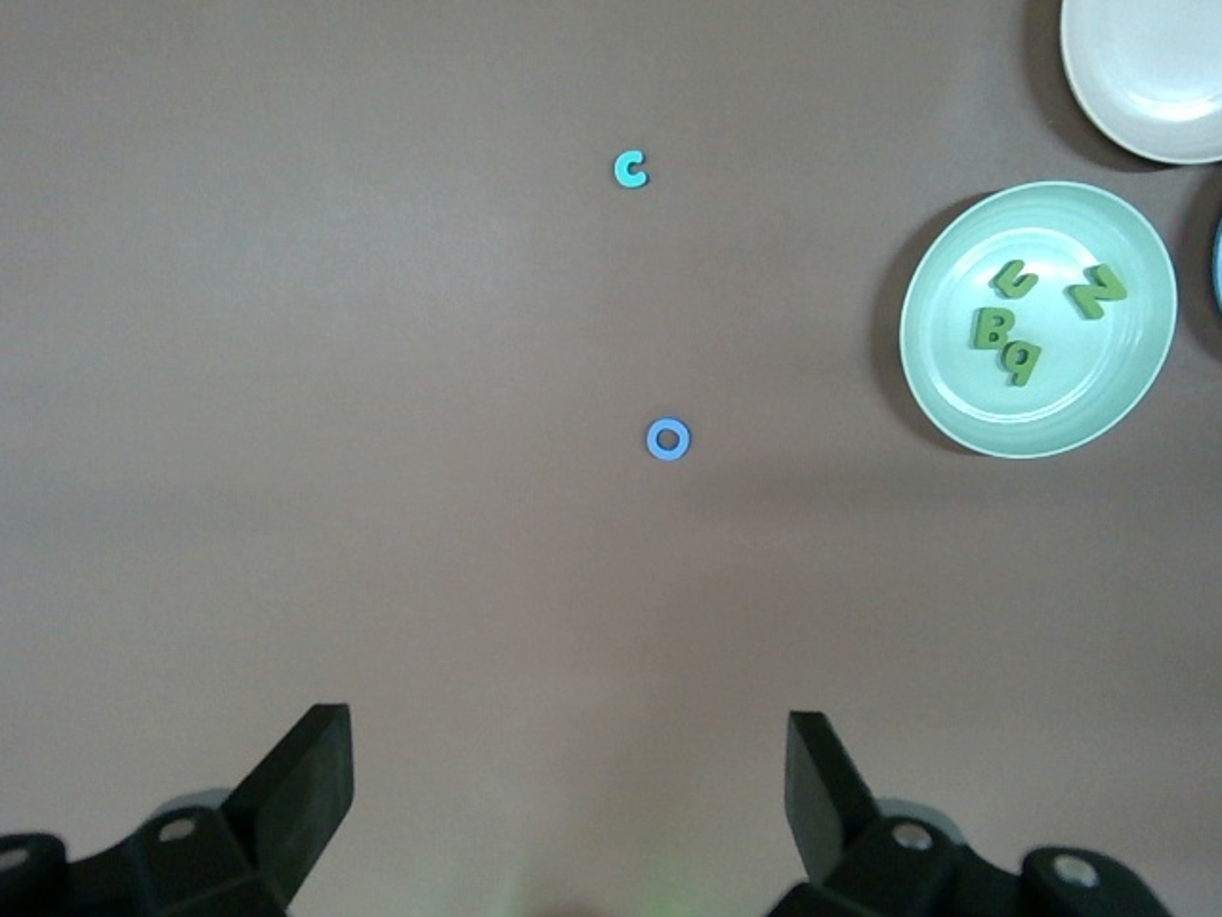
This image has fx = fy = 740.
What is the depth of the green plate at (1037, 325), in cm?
56.1
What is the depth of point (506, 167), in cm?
54.2
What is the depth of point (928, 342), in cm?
55.4
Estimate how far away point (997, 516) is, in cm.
59.5
